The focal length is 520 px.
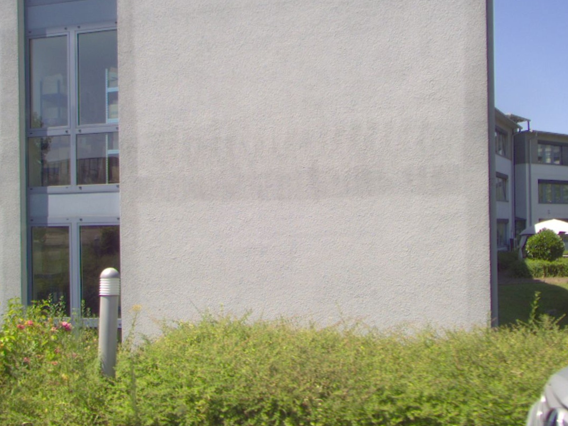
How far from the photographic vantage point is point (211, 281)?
827cm

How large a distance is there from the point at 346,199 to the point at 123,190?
3667 mm

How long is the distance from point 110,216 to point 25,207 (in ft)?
5.35

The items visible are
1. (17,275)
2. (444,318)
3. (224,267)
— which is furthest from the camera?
(17,275)

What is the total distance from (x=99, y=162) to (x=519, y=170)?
41696 mm

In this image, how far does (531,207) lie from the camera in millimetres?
44169

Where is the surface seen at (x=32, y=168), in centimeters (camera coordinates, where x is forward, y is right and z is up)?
(927, -456, 78)

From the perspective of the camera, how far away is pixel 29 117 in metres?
9.11

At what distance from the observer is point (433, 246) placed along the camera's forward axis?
304 inches

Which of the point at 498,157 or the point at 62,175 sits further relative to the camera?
the point at 62,175

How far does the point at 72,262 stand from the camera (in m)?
8.86

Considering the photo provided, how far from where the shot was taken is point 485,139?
7586mm

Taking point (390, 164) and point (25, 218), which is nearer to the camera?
point (390, 164)

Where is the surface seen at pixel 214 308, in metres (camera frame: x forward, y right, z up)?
(8.25, -1.12, -1.46)

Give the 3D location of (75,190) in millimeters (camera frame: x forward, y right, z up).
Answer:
(8893, -3615, 361)

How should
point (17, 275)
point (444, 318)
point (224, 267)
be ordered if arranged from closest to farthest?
point (444, 318), point (224, 267), point (17, 275)

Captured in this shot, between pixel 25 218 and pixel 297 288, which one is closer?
pixel 297 288

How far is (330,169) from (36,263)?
221 inches

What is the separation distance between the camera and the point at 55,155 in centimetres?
956

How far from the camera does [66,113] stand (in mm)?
9633

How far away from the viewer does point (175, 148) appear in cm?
843

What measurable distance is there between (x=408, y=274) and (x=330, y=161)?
1993 millimetres

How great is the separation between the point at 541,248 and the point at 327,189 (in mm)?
20462
